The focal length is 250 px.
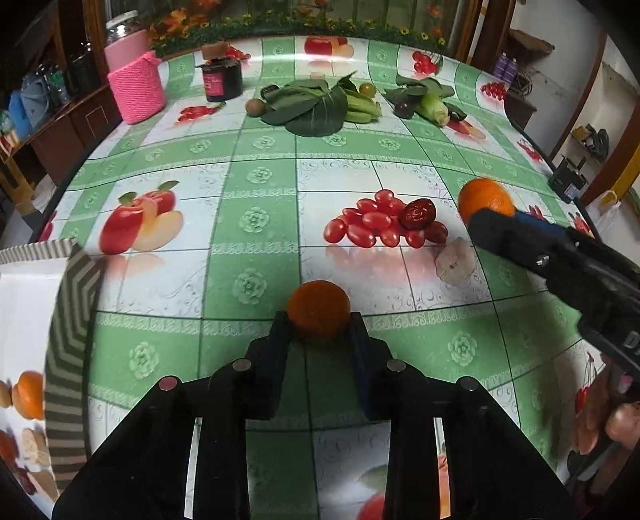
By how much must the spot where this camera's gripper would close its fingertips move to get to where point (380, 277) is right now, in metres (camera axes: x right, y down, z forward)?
(0.039, -0.025, 0.019)

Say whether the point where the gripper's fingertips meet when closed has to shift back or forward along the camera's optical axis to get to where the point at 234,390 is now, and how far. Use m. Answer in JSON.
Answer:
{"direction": "back", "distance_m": 0.064}

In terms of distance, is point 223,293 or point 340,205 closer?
point 223,293

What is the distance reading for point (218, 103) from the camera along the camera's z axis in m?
0.27

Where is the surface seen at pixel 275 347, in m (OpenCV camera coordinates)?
(-0.016, 0.033, 0.091)

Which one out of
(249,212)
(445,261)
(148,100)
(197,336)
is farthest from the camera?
(148,100)

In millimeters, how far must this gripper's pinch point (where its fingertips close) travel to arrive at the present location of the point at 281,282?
33

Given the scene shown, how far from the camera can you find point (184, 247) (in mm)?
150

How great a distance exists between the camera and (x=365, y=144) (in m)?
0.22

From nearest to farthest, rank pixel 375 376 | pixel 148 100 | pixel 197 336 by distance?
pixel 375 376
pixel 197 336
pixel 148 100

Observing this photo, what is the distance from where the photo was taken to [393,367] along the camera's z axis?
0.249 feet

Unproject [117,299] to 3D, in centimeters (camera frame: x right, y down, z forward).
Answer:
(-13.6, 2.6, 12.6)

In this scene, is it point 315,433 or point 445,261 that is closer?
point 315,433

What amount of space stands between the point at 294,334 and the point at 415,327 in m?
0.07

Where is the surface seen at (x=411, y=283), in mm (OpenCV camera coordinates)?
(60, 14, 148)

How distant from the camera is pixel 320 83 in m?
0.25

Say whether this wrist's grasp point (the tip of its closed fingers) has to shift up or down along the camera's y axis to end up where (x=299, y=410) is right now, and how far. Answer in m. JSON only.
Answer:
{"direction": "down", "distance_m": 0.040}

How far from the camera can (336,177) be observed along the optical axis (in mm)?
193

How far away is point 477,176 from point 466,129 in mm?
145

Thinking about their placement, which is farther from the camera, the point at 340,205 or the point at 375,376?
the point at 340,205

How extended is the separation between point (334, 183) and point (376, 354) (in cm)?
14.2

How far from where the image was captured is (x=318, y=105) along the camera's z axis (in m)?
0.22

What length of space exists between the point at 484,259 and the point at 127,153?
1.283 feet

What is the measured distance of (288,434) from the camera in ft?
0.33

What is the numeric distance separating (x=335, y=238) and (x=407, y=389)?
111 millimetres

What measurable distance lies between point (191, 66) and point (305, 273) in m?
0.48

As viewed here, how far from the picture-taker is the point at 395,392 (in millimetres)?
68
